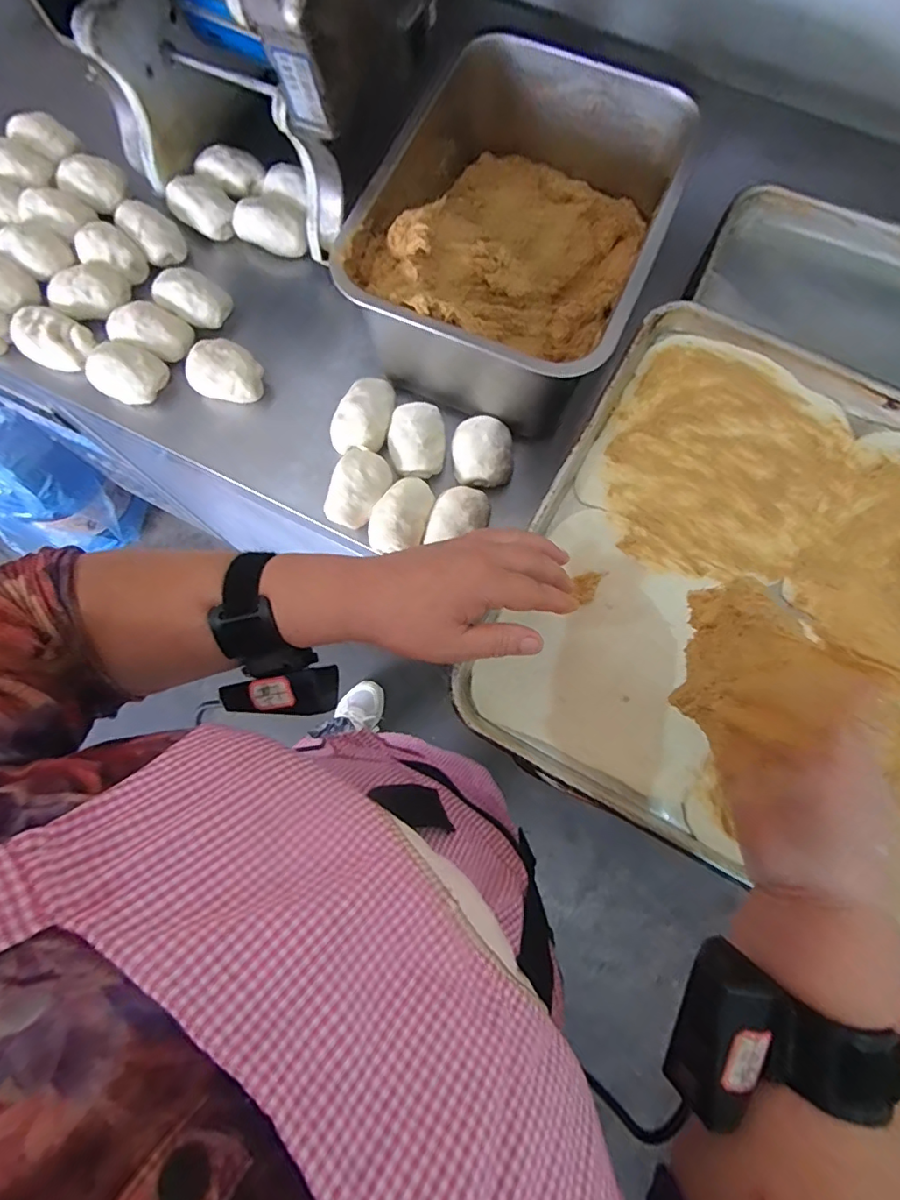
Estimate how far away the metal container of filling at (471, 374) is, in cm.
55.1
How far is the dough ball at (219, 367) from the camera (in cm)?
59.2
